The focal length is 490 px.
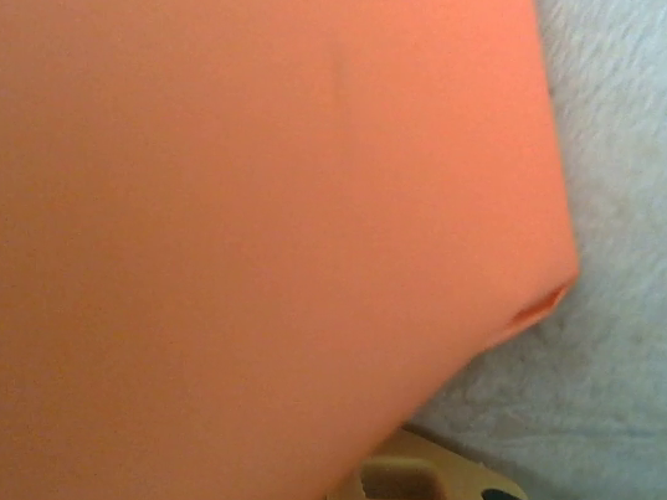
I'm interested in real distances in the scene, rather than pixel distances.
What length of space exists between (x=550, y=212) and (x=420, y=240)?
1.8 centimetres

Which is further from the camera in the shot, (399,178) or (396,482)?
(396,482)

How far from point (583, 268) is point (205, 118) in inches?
1.81

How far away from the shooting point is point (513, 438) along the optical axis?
68mm

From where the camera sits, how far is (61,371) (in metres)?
0.039

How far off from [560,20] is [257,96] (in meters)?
0.037

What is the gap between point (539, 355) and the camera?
0.064 meters

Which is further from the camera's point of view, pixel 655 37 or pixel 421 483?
pixel 421 483

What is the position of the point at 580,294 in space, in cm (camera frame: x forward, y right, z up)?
(5.9, 3.0, -0.5)

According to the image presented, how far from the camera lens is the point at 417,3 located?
5.1 cm

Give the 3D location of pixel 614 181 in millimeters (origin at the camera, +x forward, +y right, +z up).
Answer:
(55, 31, 8)

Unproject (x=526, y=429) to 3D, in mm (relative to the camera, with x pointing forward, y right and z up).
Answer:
(67, 26, -25)

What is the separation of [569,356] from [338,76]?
4.4cm

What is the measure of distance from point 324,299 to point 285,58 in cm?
2.3

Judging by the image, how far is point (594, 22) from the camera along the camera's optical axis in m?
0.054

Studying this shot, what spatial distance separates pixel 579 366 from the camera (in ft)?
0.197

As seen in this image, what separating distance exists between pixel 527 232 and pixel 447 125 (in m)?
0.016

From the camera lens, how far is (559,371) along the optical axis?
0.204 feet

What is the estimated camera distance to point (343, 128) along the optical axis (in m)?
0.047

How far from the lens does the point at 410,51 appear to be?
0.050 metres
